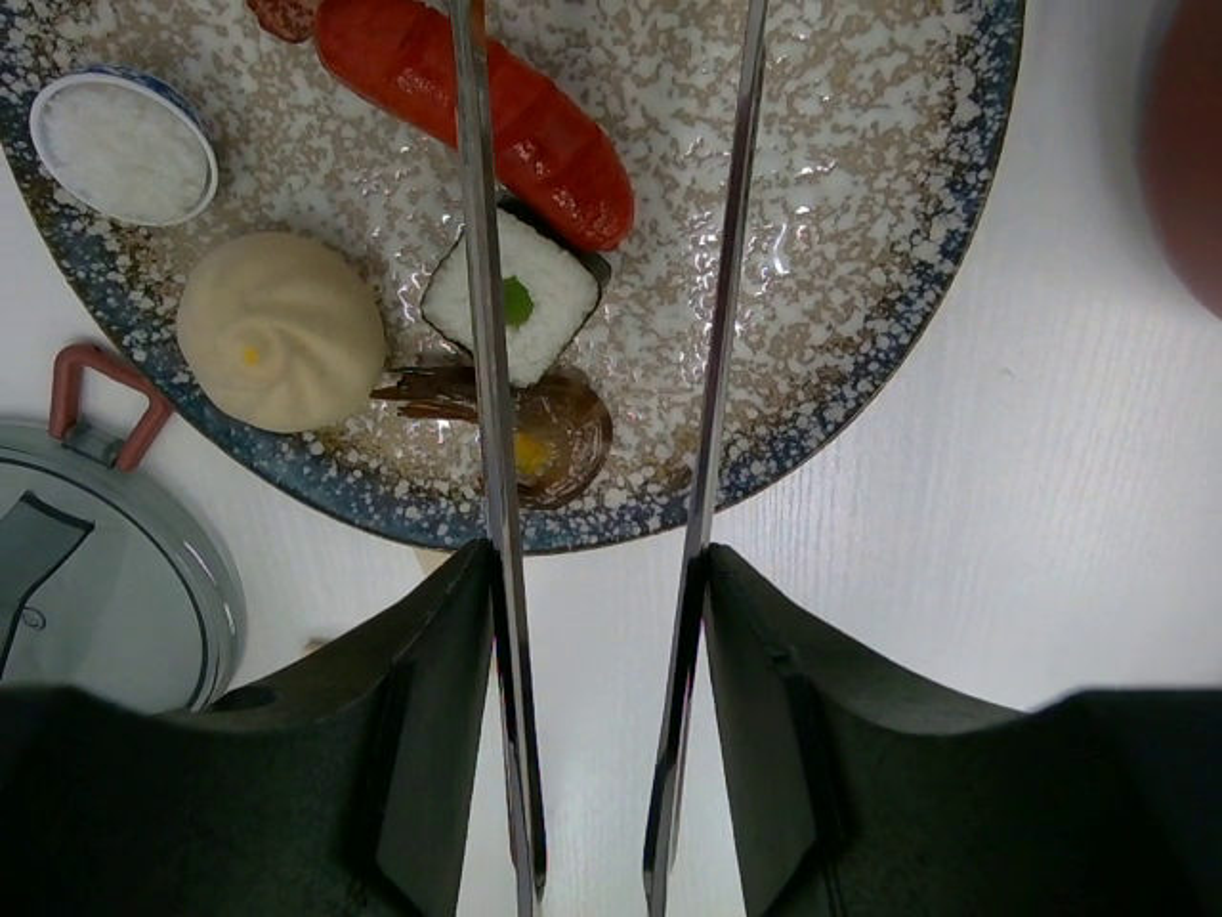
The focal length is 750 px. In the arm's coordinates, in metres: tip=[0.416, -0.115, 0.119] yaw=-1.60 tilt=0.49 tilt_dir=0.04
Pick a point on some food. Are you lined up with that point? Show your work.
Food: pixel (281, 339)
Spot straight below the gripper: (619, 411)
Error right in the picture ≈ -0.093 m
Error up in the picture ≈ 0.029 m
Picture right, in the arm's axes = (cos(yaw), sin(yaw)) = (cos(-1.60), sin(-1.60)) = (-0.029, -1.000)
Picture up, in the arm's axes = (-sin(yaw), cos(yaw)) = (1.000, -0.029)
Move = error right * picture right + error up * picture up = -0.093 * (-0.029, -1.000) + 0.029 * (1.000, -0.029) = (0.032, 0.092) m
New position = tip + move = (0.416, -0.115) + (0.032, 0.092) = (0.448, -0.023) m
Length of the move = sqrt(0.032^2 + 0.092^2) = 0.097 m
Lined up (within 0.02 m)? 0.097 >= 0.02, so no
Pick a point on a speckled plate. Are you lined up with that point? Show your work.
Speckled plate: pixel (888, 90)
Spot straight below the gripper: (619, 411)
Error right in the picture ≈ 0.072 m
Error up in the picture ≈ 0.094 m
Picture right, in the arm's axes = (cos(yaw), sin(yaw)) = (cos(-1.60), sin(-1.60)) = (-0.029, -1.000)
Picture up, in the arm's axes = (-sin(yaw), cos(yaw)) = (1.000, -0.029)
Move = error right * picture right + error up * picture up = 0.072 * (-0.029, -1.000) + 0.094 * (1.000, -0.029) = (0.092, -0.075) m
New position = tip + move = (0.416, -0.115) + (0.092, -0.075) = (0.508, -0.190) m
Length of the move = sqrt(0.092^2 + (-0.075)^2) = 0.119 m
Lined up (within 0.02 m)? 0.119 >= 0.02, so no
